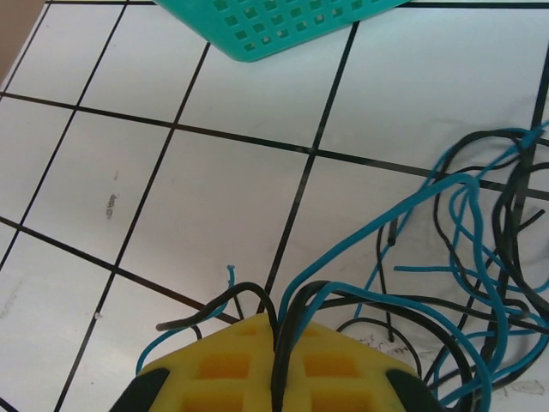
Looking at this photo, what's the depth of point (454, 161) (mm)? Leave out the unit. 163
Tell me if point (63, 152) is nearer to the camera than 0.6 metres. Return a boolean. true
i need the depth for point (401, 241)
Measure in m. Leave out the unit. 0.161
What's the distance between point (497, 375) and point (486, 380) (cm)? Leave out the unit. 1.4
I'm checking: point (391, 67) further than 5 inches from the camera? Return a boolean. true
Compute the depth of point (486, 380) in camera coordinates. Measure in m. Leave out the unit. 0.125
